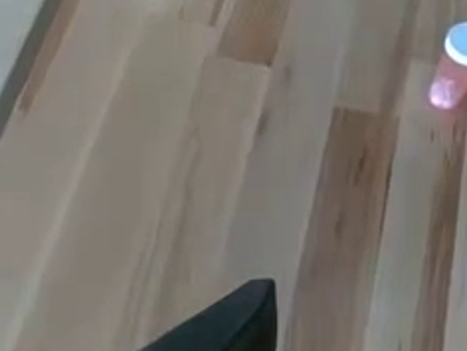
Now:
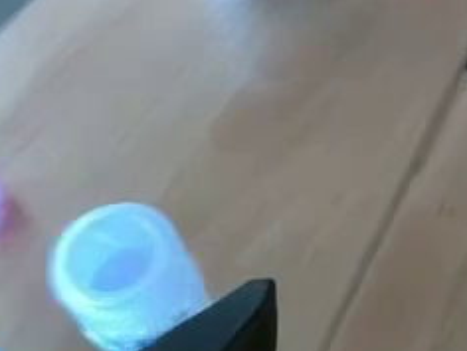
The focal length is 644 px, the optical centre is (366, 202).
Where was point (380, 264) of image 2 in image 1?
[126, 72]
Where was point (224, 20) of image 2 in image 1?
out of view
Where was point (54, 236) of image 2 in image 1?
out of view
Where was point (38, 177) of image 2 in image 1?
out of view
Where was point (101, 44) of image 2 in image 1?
out of view
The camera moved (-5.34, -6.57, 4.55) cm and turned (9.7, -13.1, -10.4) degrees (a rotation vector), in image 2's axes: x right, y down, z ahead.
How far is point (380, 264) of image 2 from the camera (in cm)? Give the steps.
Match in image 1: (126, 72)
Lens distortion: small
Corrected for the turn = (126, 72) rotated by (-9.7, 13.1, 10.4) degrees = (302, 161)
Disparity in y = 161 - 264 = -103 px
Pixels from centre = 161 - 202 = -41 px
Depth = (focal length * move down - pixels from centre * move ahead) / disparity = (644 * (-6.57) - (-41) * 4.55) / (-103) = (-4231.08 - (-186.55)) / (-103) = -4044.53 / (-103) = 39.3 cm
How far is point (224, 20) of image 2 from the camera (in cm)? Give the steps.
Match in image 1: out of view, so can't triangulate
Depth ~ 28.8 cm
